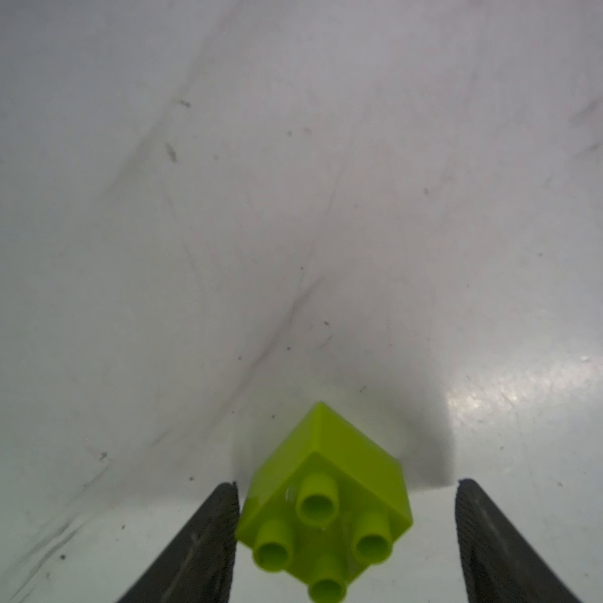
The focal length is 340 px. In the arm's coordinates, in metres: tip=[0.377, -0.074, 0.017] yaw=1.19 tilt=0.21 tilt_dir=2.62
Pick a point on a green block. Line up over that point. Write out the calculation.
Green block: pixel (324, 520)
Spot straight below the gripper: (340, 494)
Error right in the picture ≈ -0.004 m
Error up in the picture ≈ 0.015 m, ignoring height (the point only appears below the landing spot because of the viewpoint)
Picture right, in the arm's axes = (cos(yaw), sin(yaw)) = (cos(1.19), sin(1.19)) = (0.372, 0.928)
Picture up, in the arm's axes = (-sin(yaw), cos(yaw)) = (-0.928, 0.372)
Move = error right × picture right + error up × picture up = -0.004 × (0.372, 0.928) + 0.015 × (-0.928, 0.372) = (-0.015, 0.002) m
Goal = tip + move = (0.377, -0.074) + (-0.015, 0.002) = (0.362, -0.072) m
Length of the move = √((-0.015)² + 0.002²) = 0.015 m
Already lined up (within 0.02 m)? 0.015 < 0.02, so yes
